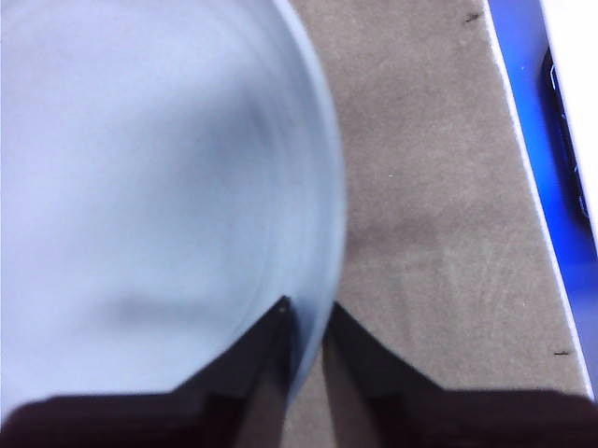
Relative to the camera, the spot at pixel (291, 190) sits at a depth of 6 in.
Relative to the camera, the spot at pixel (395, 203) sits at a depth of 12 in.
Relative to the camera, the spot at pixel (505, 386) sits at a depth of 12 in.
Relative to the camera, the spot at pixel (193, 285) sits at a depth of 6 in.
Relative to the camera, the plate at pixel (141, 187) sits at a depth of 6 in.
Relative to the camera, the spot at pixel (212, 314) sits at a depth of 6 in.
